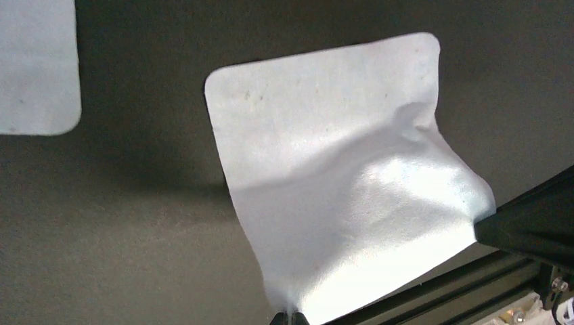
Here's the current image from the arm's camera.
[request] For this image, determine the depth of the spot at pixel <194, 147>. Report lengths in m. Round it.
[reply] About 0.14 m.
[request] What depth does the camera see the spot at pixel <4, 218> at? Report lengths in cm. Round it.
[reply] About 12 cm.
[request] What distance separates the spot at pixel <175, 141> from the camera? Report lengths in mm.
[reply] About 133 mm.
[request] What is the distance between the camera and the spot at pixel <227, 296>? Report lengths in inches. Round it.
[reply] About 6 in.
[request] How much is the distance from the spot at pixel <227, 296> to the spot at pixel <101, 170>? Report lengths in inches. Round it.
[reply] About 4 in.
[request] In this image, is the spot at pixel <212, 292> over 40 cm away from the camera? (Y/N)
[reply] N.
